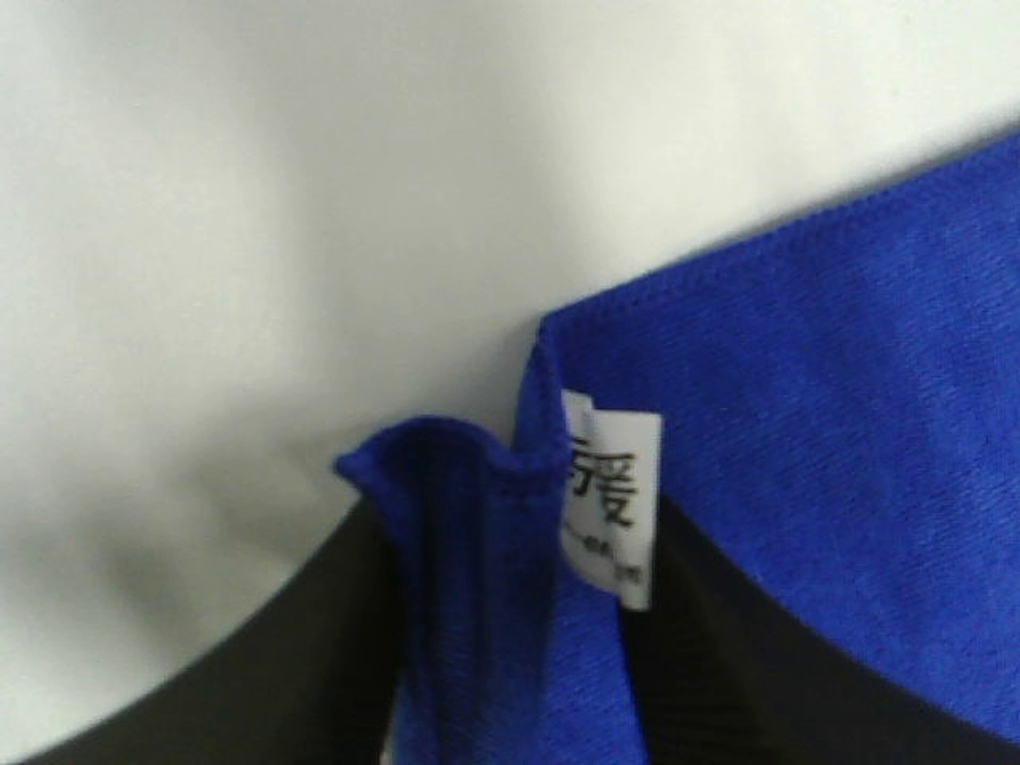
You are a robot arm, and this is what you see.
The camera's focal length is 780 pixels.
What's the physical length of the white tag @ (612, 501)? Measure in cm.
2.4
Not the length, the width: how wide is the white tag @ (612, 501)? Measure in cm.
1.2
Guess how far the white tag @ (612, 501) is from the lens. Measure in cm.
10.0
